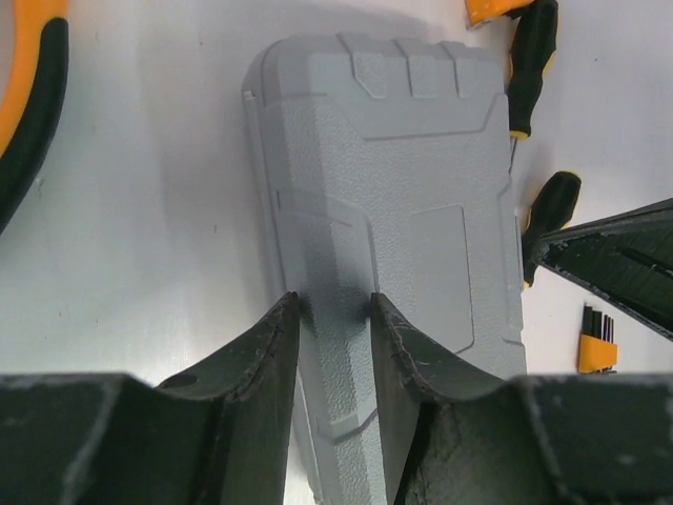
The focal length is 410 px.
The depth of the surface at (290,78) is 5 inches.
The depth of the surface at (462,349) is 7 inches.
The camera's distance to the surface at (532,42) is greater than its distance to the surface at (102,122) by 4 inches.
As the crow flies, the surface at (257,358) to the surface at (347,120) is 4 inches.
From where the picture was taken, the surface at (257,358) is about 3 inches away.
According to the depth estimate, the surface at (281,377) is 4 inches from the camera.
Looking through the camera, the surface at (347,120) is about 6 inches away.
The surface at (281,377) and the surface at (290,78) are 4 inches apart.
